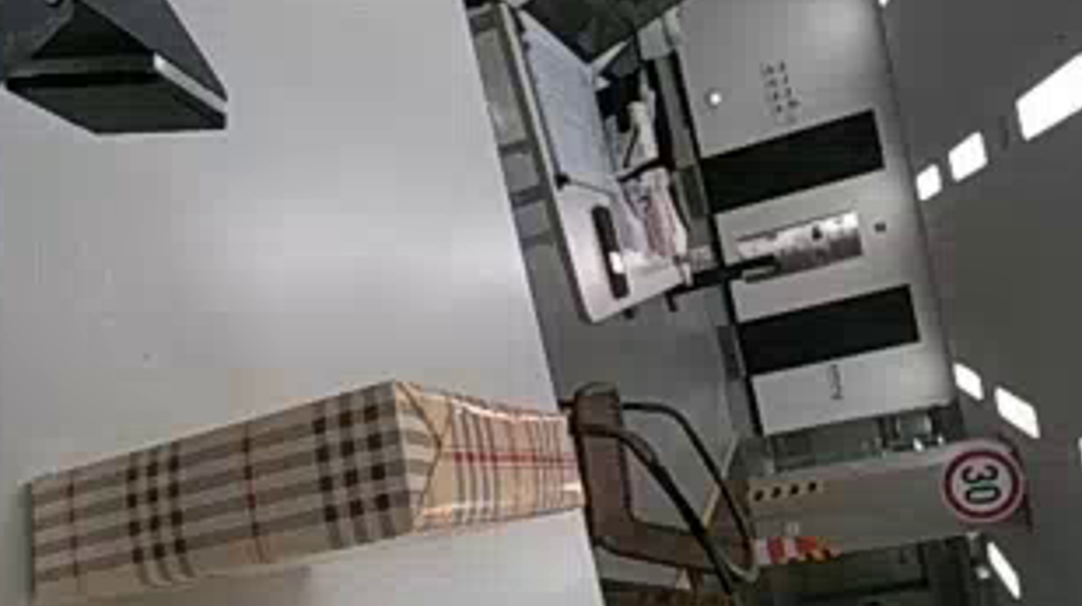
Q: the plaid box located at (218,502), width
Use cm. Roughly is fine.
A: 3
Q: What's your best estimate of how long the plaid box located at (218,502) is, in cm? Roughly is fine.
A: 13
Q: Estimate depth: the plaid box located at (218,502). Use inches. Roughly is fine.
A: 6
